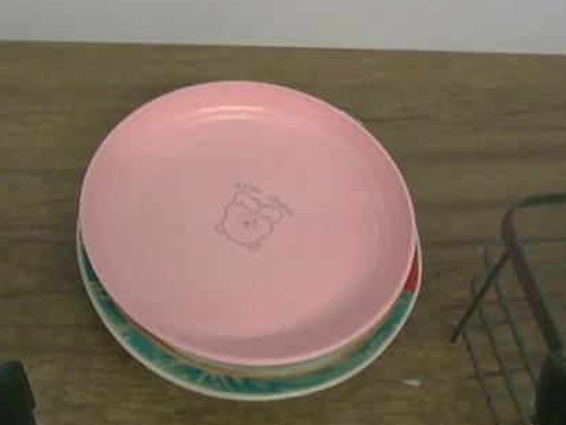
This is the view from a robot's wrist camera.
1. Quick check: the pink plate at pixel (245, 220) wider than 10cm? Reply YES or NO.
YES
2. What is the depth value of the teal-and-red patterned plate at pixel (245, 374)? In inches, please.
About 11in.
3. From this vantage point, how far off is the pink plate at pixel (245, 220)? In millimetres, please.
It's 342mm away.
